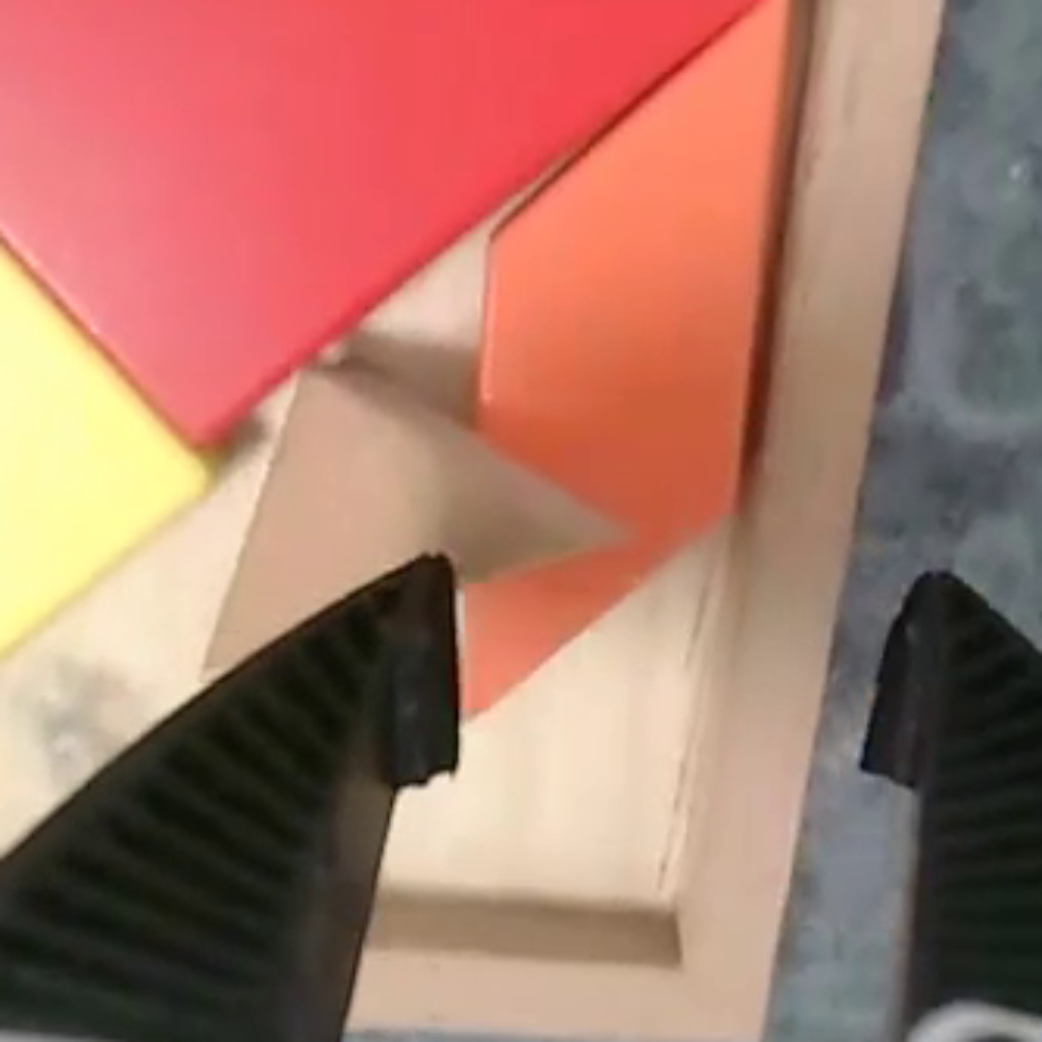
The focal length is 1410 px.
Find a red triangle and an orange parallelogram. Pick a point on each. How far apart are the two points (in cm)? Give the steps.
Red triangle: pixel (229, 70), depth: about 13.3 cm
Orange parallelogram: pixel (634, 338), depth: about 14.1 cm
Offset in the image plane: about 4.6 cm
Depth offset = 14.1 - 13.3 = 0.8 cm
Straight-line distance = sqrt(offset in the image plane^2 + depth offset^2) = sqrt(4.6^2 + 0.8^2) = 4.7 cm
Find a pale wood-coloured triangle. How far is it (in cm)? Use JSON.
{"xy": [366, 513], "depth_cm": 14.4}
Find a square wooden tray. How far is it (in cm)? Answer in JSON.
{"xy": [837, 260], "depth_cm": 14.0}
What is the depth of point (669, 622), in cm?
15.2
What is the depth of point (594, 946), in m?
0.16
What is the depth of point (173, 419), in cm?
14.0
